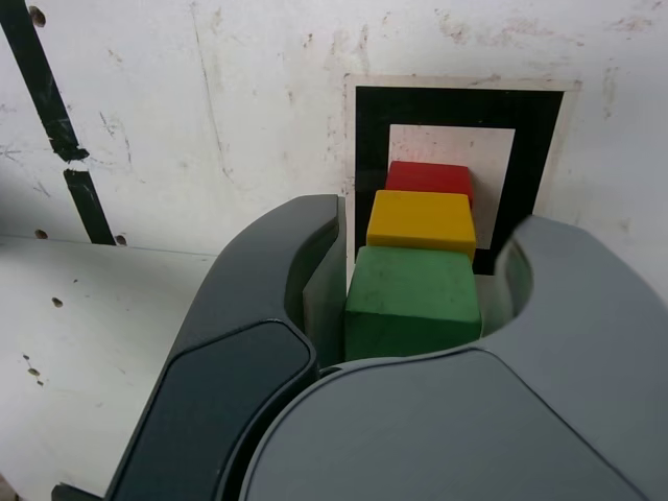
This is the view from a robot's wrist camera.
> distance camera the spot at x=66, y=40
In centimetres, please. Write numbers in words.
Twenty-one centimetres
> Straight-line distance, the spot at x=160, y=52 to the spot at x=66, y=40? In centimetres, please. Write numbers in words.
Five centimetres
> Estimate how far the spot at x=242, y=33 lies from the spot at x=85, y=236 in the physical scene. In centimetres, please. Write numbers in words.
Nineteen centimetres
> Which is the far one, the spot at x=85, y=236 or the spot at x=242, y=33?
The spot at x=85, y=236
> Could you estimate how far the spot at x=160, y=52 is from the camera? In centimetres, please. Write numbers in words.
Twenty-one centimetres
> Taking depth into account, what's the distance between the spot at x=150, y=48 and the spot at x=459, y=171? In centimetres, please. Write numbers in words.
Seventeen centimetres
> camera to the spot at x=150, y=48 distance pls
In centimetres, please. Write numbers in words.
Twenty-one centimetres
